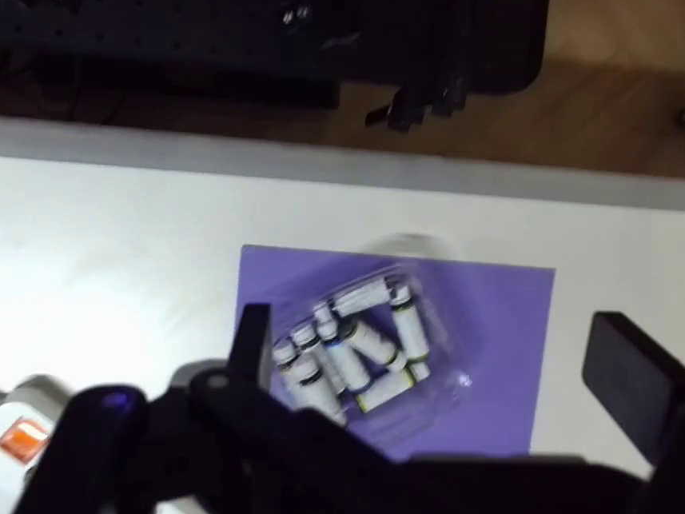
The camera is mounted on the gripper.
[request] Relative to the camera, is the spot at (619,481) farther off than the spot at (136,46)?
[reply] No
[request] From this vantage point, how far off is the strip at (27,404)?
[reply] Around 19.4 inches
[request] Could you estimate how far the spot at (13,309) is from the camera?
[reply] Around 20.3 inches
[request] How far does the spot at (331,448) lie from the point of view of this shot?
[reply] Around 3.5 inches
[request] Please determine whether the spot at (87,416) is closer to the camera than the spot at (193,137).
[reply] Yes
